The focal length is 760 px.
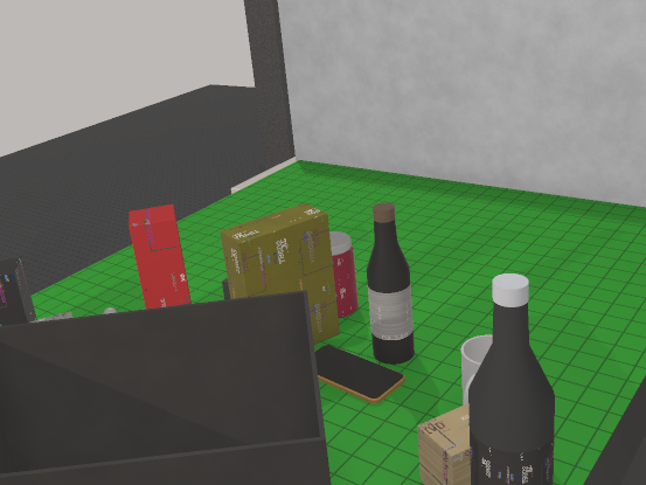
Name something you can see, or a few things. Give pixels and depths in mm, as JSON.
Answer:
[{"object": "phone", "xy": [356, 374], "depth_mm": 1070}, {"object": "bottle", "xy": [511, 437], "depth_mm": 685}]

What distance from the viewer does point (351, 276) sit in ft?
3.963

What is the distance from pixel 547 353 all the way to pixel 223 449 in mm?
615

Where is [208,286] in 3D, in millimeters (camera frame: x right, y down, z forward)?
(-208, 81, 1376)

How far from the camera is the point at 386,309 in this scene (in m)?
1.063

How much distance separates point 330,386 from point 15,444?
0.411 metres

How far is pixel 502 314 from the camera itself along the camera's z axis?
2.177 feet

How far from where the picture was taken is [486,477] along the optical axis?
718 mm

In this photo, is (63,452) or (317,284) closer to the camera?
(63,452)

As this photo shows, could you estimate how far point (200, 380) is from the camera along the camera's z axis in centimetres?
88.8

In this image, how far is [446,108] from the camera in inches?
66.33

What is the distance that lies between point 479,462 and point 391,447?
23.3cm

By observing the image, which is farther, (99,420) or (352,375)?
(352,375)

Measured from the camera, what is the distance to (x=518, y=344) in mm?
671

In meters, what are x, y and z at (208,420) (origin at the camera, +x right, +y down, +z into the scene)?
(-0.137, 0.212, 0.912)

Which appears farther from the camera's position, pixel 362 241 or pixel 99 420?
pixel 362 241

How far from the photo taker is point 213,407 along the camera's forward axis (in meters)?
0.905

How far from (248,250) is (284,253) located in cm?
6.0
